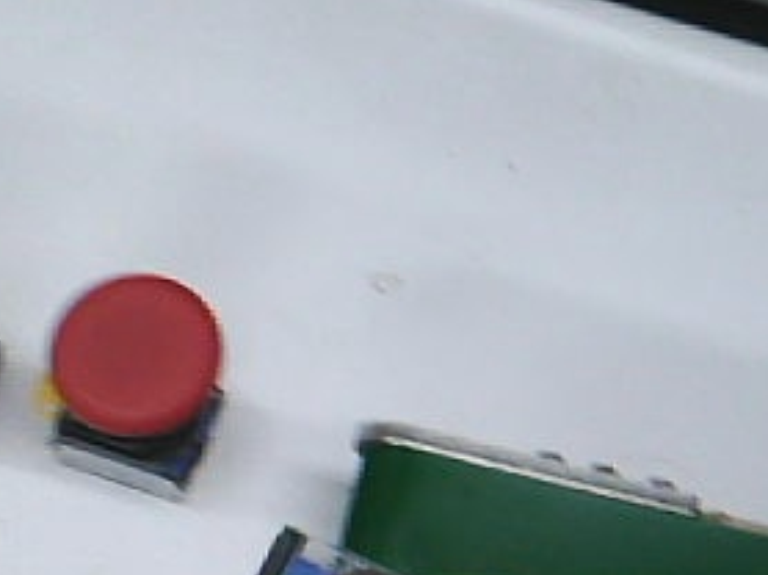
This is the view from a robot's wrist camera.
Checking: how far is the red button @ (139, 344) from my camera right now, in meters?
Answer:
0.297 m
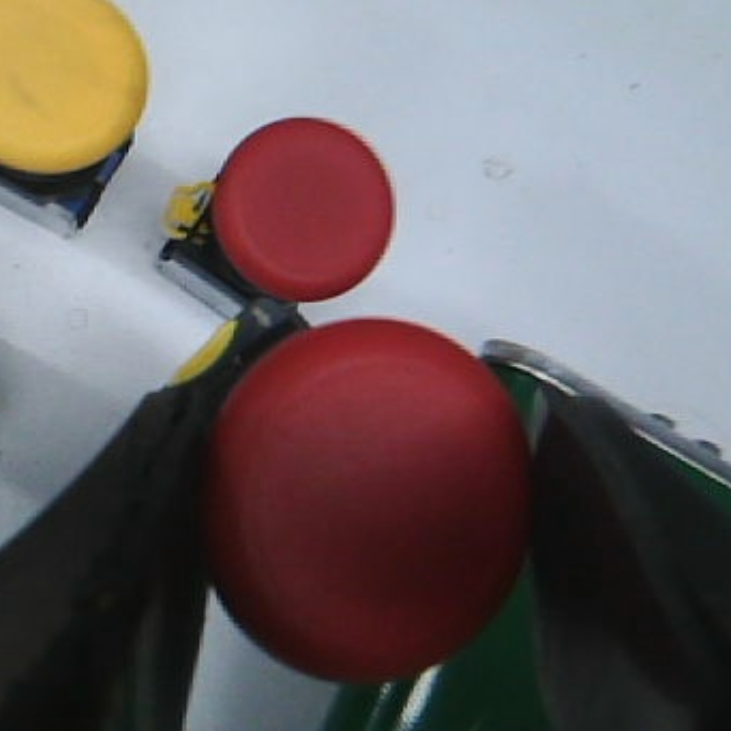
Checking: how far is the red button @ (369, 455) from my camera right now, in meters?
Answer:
0.112 m
